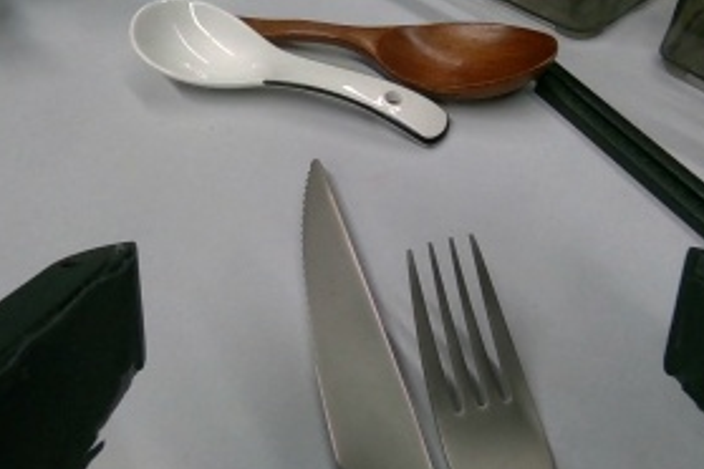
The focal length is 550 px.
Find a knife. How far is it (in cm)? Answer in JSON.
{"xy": [377, 437], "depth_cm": 12.7}
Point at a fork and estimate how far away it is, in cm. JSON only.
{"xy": [495, 442], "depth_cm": 12.5}
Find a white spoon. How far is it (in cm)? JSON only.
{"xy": [193, 41], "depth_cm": 22.3}
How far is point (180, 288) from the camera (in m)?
0.163
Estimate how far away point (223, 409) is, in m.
0.138
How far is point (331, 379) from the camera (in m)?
0.137
